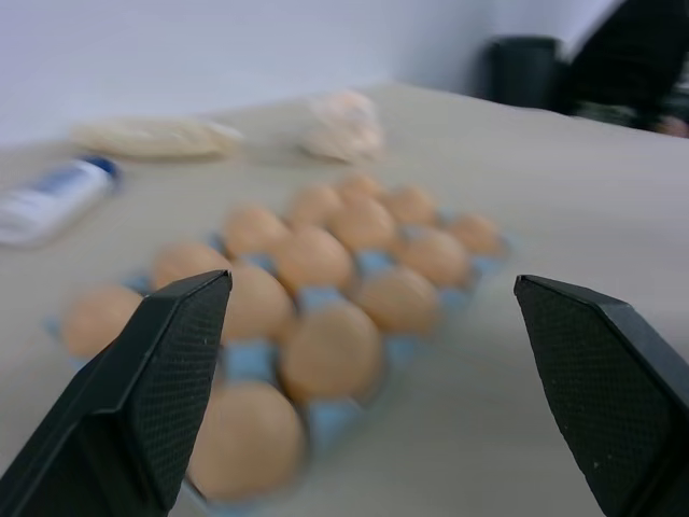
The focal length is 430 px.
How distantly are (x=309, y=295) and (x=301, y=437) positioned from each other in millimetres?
71

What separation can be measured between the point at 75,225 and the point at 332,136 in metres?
0.285

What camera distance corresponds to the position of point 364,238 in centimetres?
26.1

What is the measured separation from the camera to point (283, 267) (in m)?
0.226

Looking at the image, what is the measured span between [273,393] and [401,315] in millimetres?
65

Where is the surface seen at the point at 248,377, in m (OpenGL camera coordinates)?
(-0.038, -0.049, -0.173)

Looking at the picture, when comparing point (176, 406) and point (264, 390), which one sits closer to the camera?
point (176, 406)

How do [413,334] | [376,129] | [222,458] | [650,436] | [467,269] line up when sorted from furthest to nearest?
[376,129], [467,269], [413,334], [222,458], [650,436]

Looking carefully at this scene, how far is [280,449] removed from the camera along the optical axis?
15.2cm

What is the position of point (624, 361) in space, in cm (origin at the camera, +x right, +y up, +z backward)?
(4.5, -1.6, -6.5)

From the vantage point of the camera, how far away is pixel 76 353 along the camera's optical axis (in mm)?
195

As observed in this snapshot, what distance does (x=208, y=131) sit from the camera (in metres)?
0.506

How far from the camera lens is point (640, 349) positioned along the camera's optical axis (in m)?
0.065

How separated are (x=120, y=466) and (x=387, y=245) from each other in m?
0.211

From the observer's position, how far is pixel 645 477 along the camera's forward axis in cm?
6.1

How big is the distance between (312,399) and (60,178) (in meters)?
0.339

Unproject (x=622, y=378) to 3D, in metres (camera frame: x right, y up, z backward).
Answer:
(0.044, -0.019, -0.066)

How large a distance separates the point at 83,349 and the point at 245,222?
4.50 inches

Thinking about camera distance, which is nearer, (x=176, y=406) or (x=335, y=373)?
(x=176, y=406)

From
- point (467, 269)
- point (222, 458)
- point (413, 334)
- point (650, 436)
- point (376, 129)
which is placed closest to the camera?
point (650, 436)

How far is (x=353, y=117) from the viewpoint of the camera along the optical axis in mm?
494

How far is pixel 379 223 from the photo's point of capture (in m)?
0.269

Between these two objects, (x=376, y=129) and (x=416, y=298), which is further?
(x=376, y=129)
